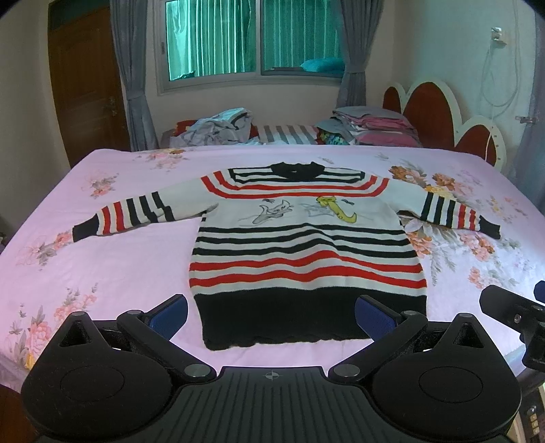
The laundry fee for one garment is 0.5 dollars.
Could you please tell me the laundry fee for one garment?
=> The laundry fee for one garment is 0.5 dollars.
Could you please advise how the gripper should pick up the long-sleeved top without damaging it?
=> Pinch the fabric gently and lift slowly.
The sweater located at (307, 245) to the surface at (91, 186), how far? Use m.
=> 0.687 m
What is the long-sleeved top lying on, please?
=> On the bed.
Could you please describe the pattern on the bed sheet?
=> The sheet is pale pink with scattered floral prints.
